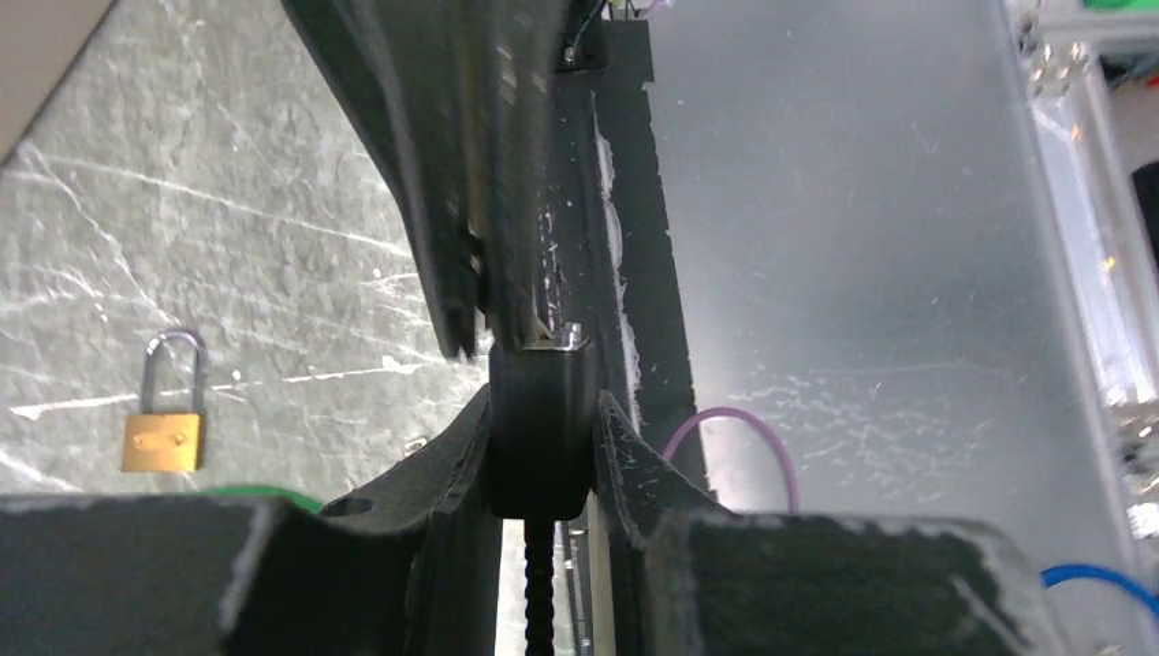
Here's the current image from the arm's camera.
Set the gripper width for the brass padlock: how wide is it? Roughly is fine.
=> 5 centimeters
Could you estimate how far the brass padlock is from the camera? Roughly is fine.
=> 47 centimeters
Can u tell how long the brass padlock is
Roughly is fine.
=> 12 centimeters
